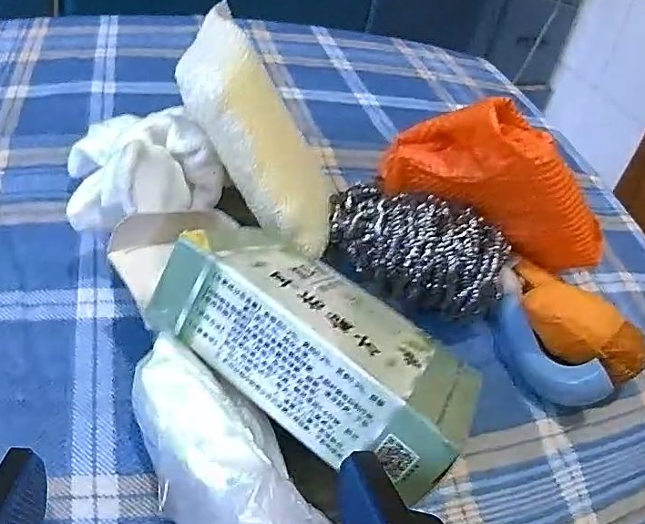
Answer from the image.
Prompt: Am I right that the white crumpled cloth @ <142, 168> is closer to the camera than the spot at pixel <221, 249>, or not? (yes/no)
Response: no

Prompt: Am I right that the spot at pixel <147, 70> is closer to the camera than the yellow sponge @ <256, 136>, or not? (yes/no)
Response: no

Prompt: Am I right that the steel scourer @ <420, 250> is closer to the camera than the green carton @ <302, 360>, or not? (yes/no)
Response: no

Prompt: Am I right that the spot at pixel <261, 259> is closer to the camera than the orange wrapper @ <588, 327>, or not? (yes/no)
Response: yes

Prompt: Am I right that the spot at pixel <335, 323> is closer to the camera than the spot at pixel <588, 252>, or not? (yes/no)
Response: yes

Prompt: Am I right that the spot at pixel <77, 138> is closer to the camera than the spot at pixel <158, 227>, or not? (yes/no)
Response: no

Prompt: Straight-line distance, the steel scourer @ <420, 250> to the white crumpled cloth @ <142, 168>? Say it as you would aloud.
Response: nine centimetres

